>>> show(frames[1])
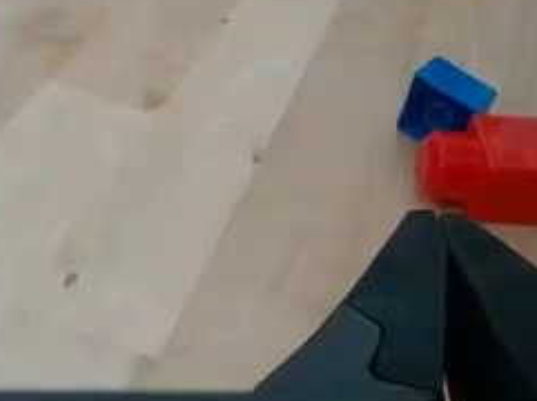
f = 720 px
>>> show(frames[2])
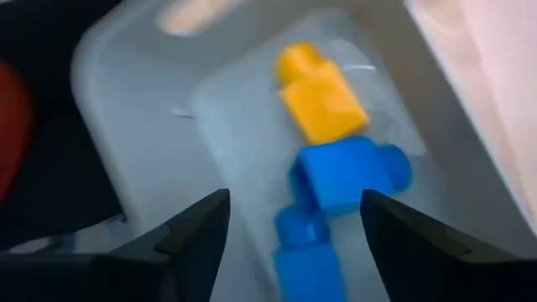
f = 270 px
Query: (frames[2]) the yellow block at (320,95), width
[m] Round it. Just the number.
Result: 0.03
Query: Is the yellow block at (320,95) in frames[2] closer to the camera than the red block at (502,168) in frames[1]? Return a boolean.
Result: true
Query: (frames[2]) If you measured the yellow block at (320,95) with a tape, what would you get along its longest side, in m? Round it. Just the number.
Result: 0.06
